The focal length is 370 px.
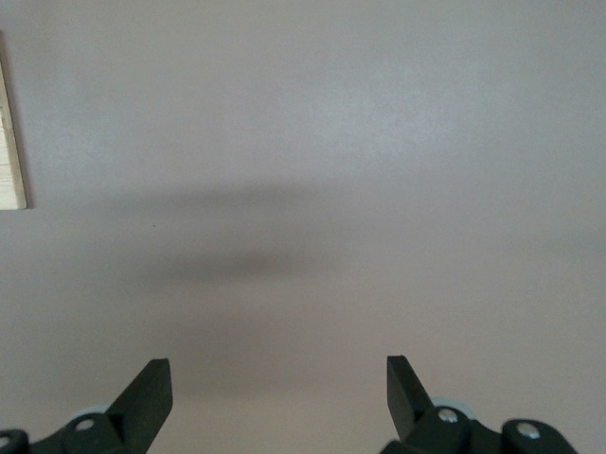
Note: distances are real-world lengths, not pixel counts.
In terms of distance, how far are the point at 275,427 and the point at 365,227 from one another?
0.353 m

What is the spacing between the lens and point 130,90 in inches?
19.37

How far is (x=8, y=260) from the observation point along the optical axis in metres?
0.547

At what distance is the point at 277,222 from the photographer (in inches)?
20.43

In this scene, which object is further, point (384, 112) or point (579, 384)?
point (579, 384)

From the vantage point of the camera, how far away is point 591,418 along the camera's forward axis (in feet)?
1.827

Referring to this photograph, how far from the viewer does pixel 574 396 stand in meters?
0.551

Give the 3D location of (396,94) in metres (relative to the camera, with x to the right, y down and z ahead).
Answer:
(0.119, -0.176, 0.478)

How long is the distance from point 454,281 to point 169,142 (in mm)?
445

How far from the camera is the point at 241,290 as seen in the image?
1.775 feet

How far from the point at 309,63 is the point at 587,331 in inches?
21.63

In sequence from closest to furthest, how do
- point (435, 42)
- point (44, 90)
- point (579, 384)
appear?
point (435, 42)
point (44, 90)
point (579, 384)

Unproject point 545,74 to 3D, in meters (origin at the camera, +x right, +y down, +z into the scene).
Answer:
(0.308, -0.198, 0.464)

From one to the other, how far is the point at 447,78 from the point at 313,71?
173mm

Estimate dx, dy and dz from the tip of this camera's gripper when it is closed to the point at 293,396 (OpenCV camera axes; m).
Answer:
(-0.009, 0.204, 0.408)

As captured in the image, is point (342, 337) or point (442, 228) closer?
point (442, 228)

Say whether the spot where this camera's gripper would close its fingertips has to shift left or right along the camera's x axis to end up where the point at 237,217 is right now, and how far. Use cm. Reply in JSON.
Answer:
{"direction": "left", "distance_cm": 8.6}

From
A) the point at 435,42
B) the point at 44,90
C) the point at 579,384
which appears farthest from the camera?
the point at 579,384

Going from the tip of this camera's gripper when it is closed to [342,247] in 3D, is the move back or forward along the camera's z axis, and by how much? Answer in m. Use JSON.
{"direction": "forward", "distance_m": 0.358}

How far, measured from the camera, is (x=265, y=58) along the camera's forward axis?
47.7 cm

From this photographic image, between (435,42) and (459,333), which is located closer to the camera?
(435,42)

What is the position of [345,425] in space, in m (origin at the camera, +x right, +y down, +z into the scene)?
(0.063, 0.312, 0.577)

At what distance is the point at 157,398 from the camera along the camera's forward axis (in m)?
0.135

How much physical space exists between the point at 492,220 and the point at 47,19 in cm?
65.5

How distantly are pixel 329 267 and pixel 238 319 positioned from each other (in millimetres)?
159

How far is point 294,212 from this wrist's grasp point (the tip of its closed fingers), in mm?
361

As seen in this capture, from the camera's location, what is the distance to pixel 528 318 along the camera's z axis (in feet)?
1.738
